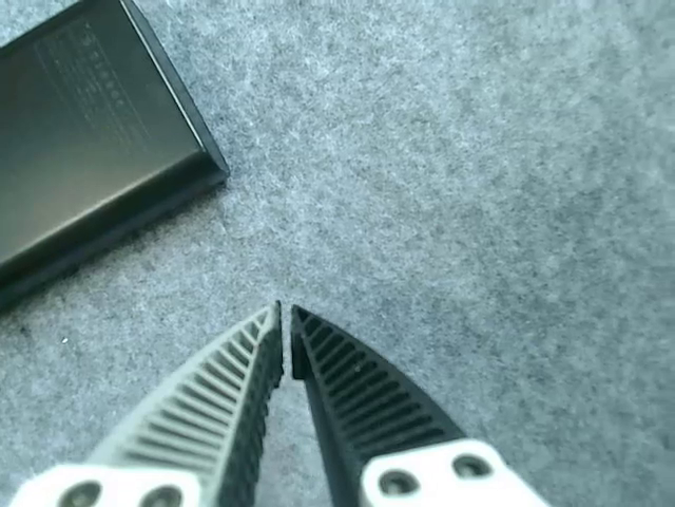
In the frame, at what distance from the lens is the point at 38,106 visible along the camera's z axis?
0.14 metres

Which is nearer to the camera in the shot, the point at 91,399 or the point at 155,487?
the point at 155,487

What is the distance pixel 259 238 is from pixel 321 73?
6.0 centimetres

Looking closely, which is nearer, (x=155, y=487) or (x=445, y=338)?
(x=155, y=487)

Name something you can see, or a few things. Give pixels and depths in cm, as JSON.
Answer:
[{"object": "black flat box", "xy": [90, 138], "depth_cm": 14.3}]

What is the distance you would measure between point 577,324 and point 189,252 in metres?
0.14

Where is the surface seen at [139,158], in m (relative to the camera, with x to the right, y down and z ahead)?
(-0.059, -0.029, 0.143)

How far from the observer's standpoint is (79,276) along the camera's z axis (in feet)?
0.56

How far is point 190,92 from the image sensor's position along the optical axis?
0.547ft

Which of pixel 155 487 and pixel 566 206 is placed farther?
pixel 566 206

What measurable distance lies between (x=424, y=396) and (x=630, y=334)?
0.11 metres

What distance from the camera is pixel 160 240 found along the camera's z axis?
16.9 centimetres

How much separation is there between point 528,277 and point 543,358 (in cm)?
2.8

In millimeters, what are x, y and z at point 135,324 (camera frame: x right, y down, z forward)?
(-72, 25, 171)

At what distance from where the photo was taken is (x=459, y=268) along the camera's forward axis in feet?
0.54

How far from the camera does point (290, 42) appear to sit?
6.46 inches

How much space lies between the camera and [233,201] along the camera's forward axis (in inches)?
6.57

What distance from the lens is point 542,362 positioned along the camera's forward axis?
0.538ft
